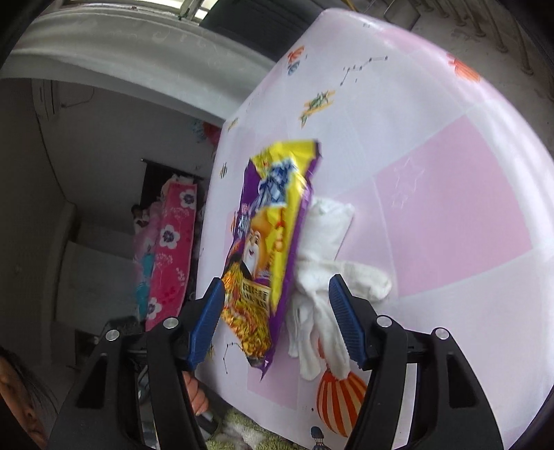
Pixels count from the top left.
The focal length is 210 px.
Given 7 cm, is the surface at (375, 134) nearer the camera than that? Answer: no
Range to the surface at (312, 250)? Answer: 17 cm
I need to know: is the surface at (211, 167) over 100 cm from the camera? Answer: yes
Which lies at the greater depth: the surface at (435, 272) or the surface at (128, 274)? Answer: the surface at (128, 274)
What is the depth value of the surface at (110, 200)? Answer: 273 cm
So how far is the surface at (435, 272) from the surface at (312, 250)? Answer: 10 cm
